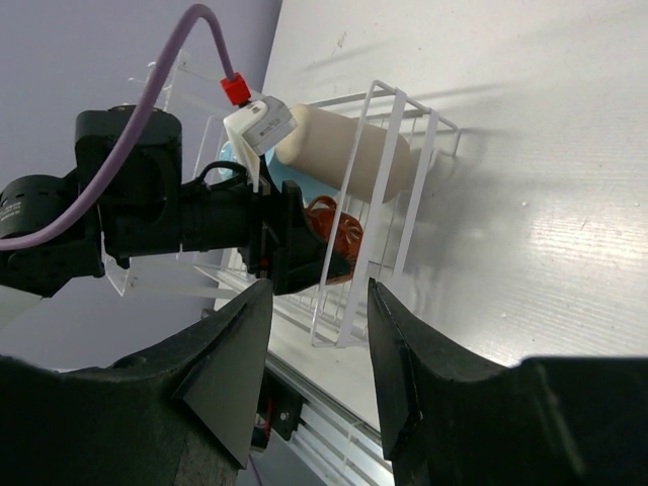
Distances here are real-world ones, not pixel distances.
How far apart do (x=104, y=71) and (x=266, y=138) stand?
1.881ft

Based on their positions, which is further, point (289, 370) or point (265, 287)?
point (289, 370)

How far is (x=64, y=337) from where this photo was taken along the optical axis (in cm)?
72.7

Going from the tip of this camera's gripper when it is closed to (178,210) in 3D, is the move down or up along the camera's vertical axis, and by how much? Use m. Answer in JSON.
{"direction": "up", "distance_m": 0.042}

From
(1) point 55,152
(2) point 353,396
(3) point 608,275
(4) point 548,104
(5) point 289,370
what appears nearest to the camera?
(3) point 608,275

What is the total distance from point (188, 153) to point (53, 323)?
0.41 meters

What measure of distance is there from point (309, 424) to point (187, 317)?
431 mm

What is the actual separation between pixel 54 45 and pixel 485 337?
0.79 m

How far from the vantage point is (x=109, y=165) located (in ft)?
0.79

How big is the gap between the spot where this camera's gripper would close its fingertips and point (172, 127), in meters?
0.20

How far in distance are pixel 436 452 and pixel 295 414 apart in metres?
0.56

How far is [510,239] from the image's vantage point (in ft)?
1.25

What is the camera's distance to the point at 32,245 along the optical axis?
26.3 centimetres

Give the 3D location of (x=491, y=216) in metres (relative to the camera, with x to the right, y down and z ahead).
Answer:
(0.161, -0.025, 0.400)

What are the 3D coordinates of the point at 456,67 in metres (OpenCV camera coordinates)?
(0.146, -0.203, 0.463)

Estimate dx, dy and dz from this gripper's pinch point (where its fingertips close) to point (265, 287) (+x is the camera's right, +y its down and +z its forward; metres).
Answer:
(-0.018, -0.002, -0.010)

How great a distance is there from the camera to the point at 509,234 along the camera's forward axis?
0.38 m

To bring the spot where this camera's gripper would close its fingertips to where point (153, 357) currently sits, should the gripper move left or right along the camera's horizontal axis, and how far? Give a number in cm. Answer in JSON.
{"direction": "left", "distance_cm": 3.0}

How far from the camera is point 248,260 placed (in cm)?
35.4

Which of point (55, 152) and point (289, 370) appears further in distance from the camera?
point (55, 152)

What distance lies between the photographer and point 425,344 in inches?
3.36

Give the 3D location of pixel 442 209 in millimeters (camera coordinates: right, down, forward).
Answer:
(125, -35, 446)

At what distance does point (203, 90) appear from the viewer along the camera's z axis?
81.8cm

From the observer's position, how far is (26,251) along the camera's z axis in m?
0.27

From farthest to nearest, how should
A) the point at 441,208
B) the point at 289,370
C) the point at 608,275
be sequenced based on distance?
the point at 289,370, the point at 441,208, the point at 608,275

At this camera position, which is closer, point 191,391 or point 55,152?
point 191,391

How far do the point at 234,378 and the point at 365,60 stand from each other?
1.933 feet
